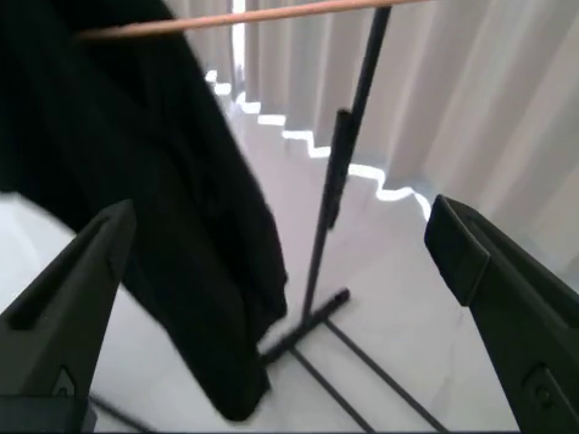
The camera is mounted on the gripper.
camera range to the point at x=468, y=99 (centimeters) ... 122.5
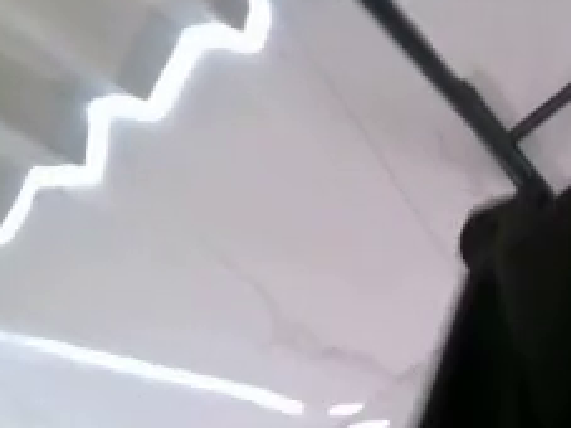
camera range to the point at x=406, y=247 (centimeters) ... 115.4
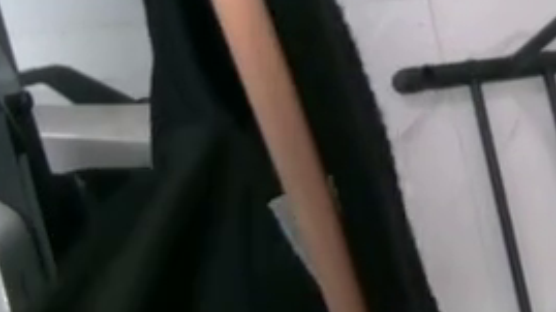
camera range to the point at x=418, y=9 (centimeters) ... 112.4
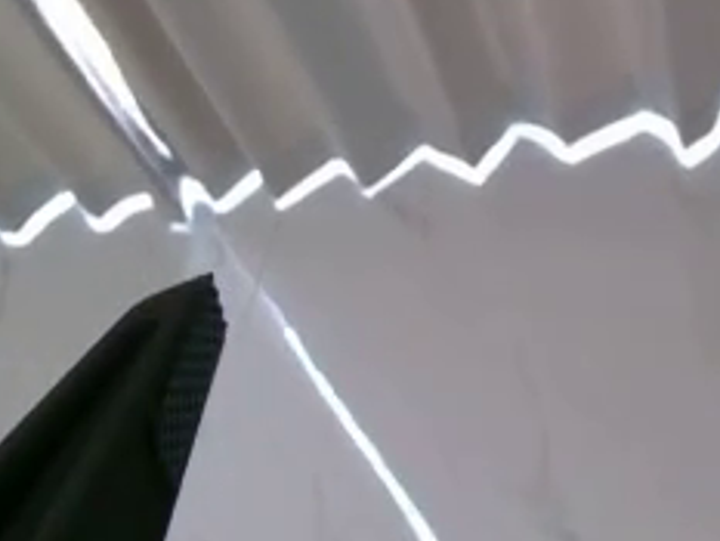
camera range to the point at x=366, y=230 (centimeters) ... 167.8
